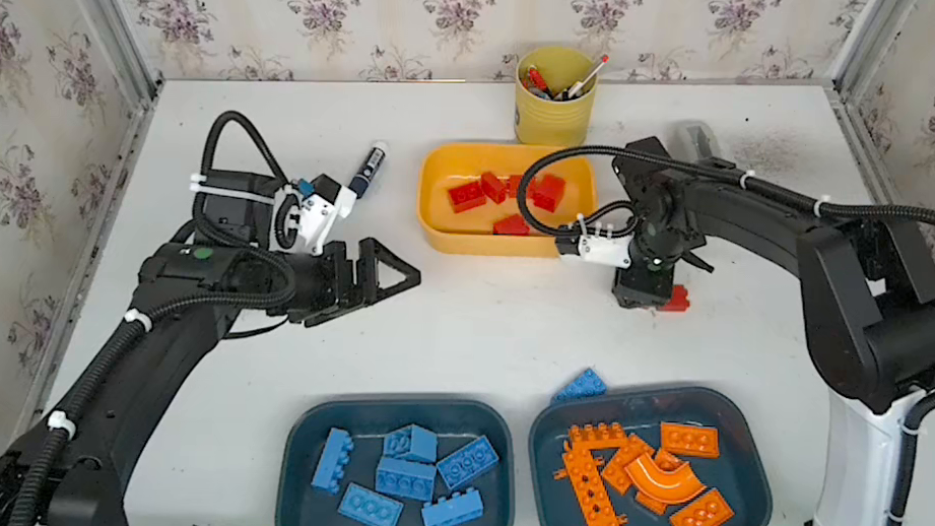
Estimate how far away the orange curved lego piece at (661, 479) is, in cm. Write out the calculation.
Real span ≈ 7.9 cm
Edges: (626, 467), (696, 491)
Apparent span = √((696 - 626)² + (491 - 467)²) = 74 px
Focal length ≈ 740 px
Depth = focal length × real span / apparent span = 740 × 7.9 / 74 = 79.0 cm
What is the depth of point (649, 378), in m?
0.92
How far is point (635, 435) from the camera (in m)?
0.85
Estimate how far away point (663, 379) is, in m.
0.92
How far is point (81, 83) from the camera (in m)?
1.09
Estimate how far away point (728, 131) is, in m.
1.17
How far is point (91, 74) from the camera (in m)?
1.12
